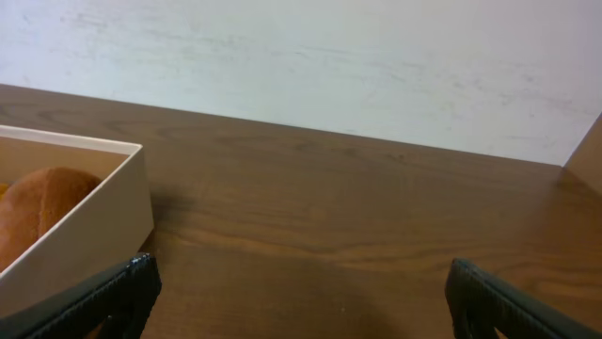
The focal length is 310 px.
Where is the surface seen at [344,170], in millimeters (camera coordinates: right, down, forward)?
(75, 4, 490)

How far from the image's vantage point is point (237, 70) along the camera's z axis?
1.835 feet

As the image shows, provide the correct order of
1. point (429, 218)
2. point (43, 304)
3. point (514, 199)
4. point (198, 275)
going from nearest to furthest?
point (43, 304) < point (198, 275) < point (429, 218) < point (514, 199)

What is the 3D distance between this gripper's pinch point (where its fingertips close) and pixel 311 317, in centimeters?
19.7

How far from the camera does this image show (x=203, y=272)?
0.29m

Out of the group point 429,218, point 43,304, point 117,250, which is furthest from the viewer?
point 429,218

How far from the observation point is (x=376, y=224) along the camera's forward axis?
387mm

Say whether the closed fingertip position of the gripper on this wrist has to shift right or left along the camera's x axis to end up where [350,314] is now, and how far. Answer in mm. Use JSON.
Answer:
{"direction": "right", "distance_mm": 47}

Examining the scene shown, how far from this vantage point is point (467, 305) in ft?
0.27

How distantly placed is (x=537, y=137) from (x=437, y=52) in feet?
0.90

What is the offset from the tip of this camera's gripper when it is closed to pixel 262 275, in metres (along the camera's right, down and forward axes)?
(-0.034, 0.070, 0.203)

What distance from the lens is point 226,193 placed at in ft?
1.31

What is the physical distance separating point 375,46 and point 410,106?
0.13 meters

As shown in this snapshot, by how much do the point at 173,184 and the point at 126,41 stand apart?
32.1cm

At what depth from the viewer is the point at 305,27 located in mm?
517

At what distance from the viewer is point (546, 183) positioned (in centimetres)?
54.9

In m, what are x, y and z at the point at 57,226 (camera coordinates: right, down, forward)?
(-0.145, 0.035, 0.182)

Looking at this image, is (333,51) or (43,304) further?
(333,51)

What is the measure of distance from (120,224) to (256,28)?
1.306 ft

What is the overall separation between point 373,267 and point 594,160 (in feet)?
1.77

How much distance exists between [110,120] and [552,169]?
84.2cm

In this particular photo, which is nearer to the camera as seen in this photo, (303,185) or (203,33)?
(303,185)

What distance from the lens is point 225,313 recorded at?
0.26 metres

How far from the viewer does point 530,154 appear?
0.61 m

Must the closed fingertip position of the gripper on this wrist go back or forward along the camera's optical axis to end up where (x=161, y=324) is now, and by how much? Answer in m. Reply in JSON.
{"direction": "forward", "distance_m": 0.149}

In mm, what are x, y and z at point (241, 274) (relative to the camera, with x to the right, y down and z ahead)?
(-55, 103, 296)

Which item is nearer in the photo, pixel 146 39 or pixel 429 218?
pixel 429 218
